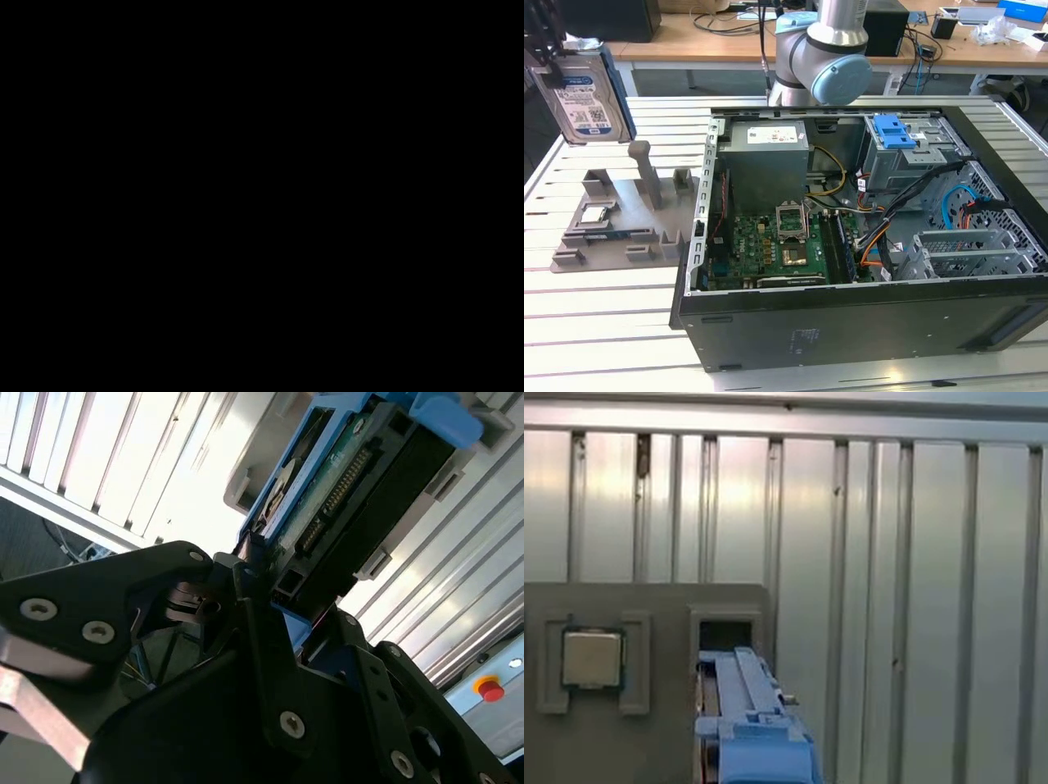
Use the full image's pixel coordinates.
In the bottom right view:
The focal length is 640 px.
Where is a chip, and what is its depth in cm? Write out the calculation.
Pixel: (591, 659)
Endpoints: (562, 657), (623, 659)
Apparent size = √((623 - 562)² + (659 - 657)²) = 61 px
Physical size ≈ 3.5 cm
Depth = focal length · physical size / apparent size = 640 · 3.5 / 61 = 36.7 cm
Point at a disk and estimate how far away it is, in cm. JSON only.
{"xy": [751, 729], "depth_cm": 13.5}
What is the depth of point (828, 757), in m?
0.389
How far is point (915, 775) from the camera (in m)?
0.389
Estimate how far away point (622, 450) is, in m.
0.387
